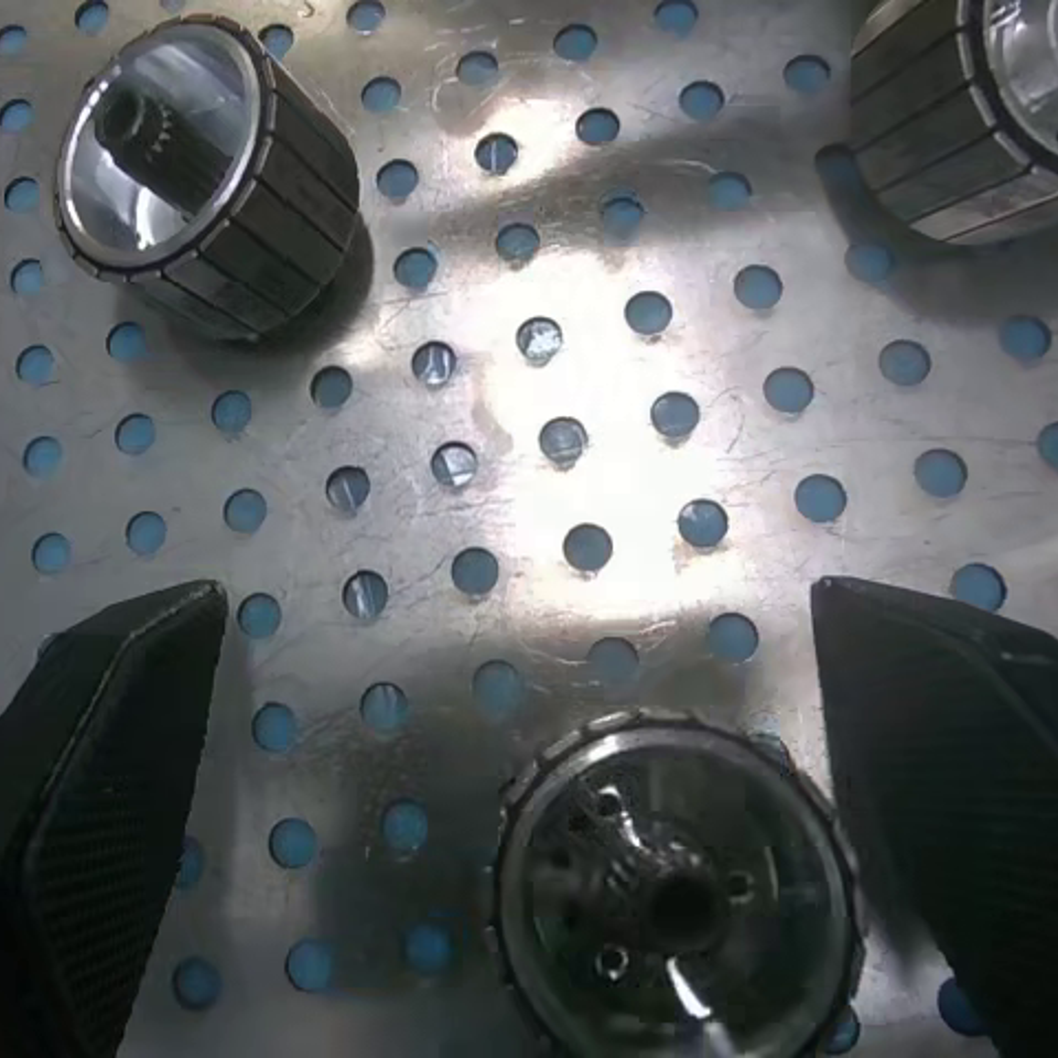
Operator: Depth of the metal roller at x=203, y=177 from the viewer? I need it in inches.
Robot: Approximately 4.0 in
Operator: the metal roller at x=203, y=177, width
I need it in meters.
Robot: Approximately 0.036 m
